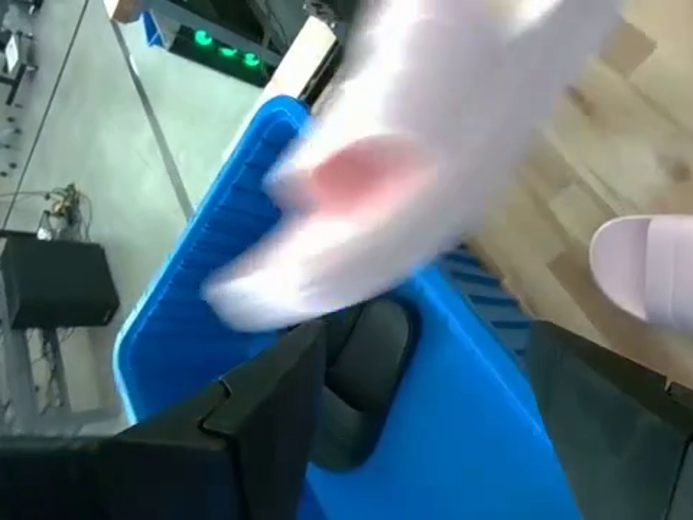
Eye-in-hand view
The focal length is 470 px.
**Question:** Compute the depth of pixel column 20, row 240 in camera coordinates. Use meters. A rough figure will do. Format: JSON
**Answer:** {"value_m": 3.31}

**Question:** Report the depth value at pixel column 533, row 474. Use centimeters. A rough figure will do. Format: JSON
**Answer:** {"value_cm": 46}

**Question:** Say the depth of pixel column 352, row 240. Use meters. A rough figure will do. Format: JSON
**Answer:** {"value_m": 0.11}

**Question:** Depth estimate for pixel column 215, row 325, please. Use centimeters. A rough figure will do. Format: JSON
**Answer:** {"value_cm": 70}

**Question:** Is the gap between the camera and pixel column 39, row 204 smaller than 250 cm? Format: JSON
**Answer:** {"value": false}

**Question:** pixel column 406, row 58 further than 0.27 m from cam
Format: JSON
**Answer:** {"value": false}

